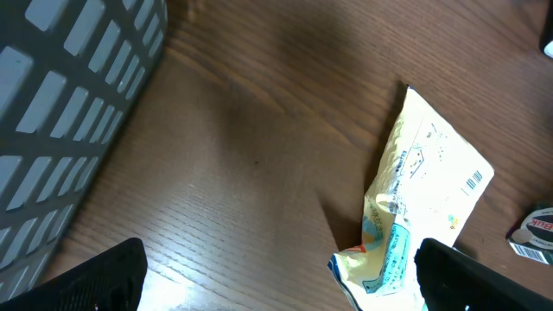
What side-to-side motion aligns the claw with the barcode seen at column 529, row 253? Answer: right 276 millimeters
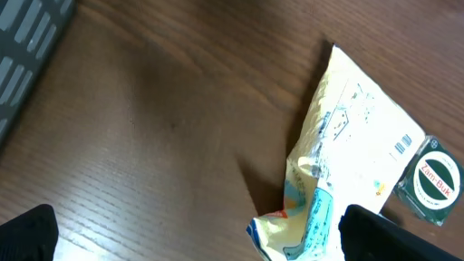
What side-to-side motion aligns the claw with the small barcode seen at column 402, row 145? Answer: right 187 millimeters
